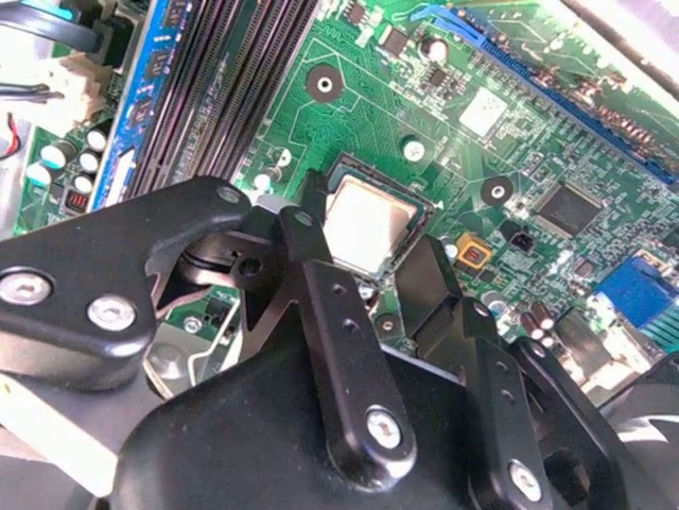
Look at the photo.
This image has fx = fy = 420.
Give the pixel coordinates of the cpu.
=> 366,221
Where along the depth axis is pixel 486,428, counting from the camera in cm? Round it. Don't use digits.
=> Eight centimetres.
Between pixel 357,453 and pixel 41,53, how much farther out is the latter in cm? Round it. Don't use digits.
=> Eight centimetres.
